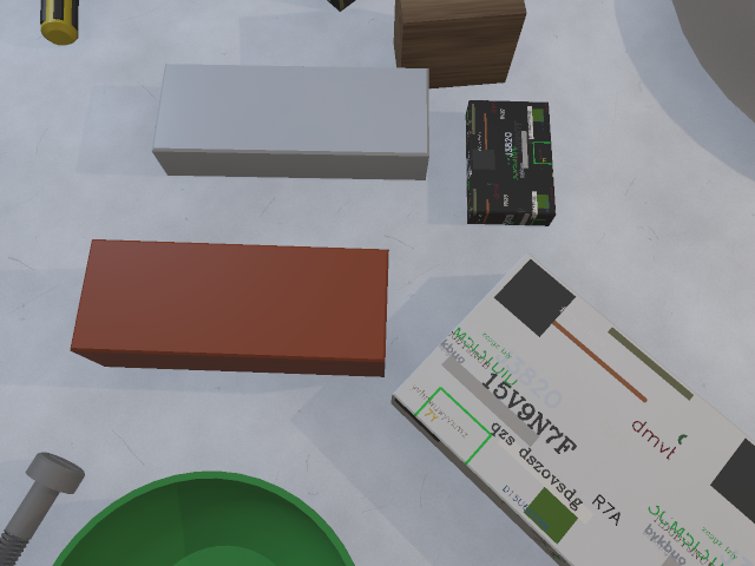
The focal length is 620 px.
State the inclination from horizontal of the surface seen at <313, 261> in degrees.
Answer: Roughly 0°
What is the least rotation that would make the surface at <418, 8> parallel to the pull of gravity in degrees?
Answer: Roughly 90°
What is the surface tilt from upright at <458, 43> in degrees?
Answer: Roughly 0°
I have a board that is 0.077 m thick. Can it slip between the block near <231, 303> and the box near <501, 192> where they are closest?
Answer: No
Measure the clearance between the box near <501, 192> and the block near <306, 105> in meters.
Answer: Roughly 0.022 m
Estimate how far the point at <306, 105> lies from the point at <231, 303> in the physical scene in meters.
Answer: Roughly 0.114 m
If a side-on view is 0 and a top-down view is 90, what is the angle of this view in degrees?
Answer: Roughly 71°
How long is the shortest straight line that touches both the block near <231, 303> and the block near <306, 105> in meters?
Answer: Roughly 0.053 m
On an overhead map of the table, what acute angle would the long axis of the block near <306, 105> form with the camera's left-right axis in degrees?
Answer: Roughly 1°
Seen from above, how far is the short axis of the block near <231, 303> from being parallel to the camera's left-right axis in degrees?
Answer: Roughly 88°
